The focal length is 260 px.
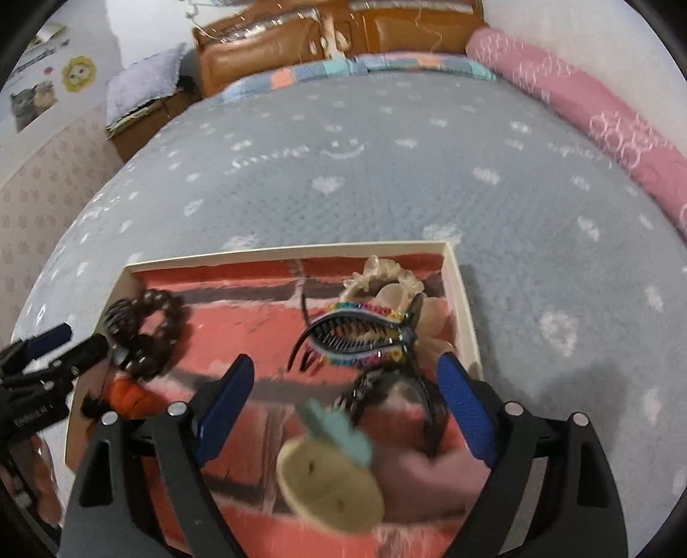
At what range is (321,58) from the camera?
105.6 cm

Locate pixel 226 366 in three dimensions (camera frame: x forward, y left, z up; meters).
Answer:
(0.176, 0.088, -0.063)

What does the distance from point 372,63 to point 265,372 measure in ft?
4.10

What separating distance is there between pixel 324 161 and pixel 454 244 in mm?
229

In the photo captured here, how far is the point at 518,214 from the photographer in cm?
23.4

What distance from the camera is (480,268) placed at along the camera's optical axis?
201 millimetres

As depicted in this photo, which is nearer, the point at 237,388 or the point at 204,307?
the point at 237,388

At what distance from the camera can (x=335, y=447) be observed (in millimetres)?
94

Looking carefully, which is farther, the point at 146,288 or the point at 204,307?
the point at 146,288

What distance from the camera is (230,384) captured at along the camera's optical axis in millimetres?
85

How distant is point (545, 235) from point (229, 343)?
0.31 metres

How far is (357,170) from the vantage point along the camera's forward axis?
0.32 meters

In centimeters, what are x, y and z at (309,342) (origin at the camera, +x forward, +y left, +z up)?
(15.6, 2.1, -3.6)

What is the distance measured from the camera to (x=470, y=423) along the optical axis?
7.5cm

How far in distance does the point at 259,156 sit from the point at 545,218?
434 mm

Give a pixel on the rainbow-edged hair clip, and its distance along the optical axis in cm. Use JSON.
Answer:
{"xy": [357, 335], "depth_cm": 15.1}

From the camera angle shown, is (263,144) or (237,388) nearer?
(237,388)

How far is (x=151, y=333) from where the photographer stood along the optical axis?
20.2 cm

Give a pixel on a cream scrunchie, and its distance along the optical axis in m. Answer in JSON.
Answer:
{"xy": [378, 275], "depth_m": 0.178}
